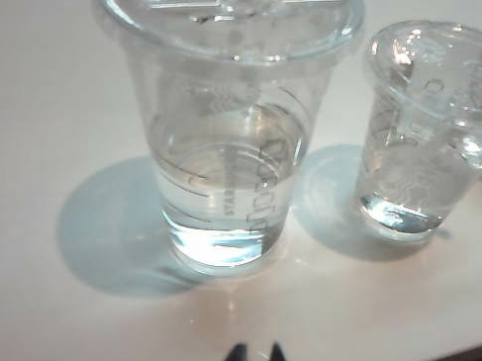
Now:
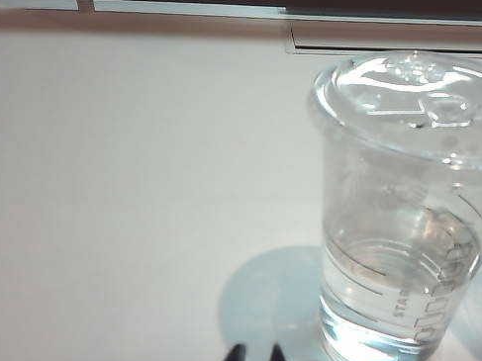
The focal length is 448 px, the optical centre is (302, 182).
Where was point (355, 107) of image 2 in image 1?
[140, 0]
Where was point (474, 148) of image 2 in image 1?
[261, 42]
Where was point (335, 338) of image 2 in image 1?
[180, 243]
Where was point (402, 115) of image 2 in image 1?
[192, 7]
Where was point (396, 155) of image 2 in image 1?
[181, 54]
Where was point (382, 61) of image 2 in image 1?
out of view
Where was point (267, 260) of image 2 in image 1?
[111, 174]
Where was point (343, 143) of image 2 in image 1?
[129, 43]
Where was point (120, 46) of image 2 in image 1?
out of view
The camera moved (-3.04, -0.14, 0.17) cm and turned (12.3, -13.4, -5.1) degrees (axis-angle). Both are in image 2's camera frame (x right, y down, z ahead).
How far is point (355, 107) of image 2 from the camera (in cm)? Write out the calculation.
Match in image 1: (140, 0)
Lens distortion: small
With the camera's turn undone = (140, 0) rotated by (-12.3, 13.4, 5.1) degrees = (268, 103)
Disparity in x = 268 - 355 = -87 px
Pixels from centre = 268 - 302 = -34 px
Depth = (focal length * move right - pixels from centre * move ahead) / disparity = (448 * (-3.04) - (-34) * 0.17) / (-87) = (-1361.92 - (-5.78)) / (-87) = -1356.14 / (-87) = 15.6 cm
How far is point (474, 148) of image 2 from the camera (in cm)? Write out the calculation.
Match in image 1: (261, 42)
Lens distortion: small
With the camera's turn undone = (261, 42) rotated by (-12.3, 13.4, 5.1) degrees = (374, 144)
Disparity in x = 374 - 474 = -100 px
Pixels from centre = 374 - 302 = 72 px
Depth = (focal length * move right - pixels from centre * move ahead) / disparity = (448 * (-3.04) - 72 * 0.17) / (-100) = (-1361.92 - 12.24) / (-100) = -1374.16 / (-100) = 13.7 cm
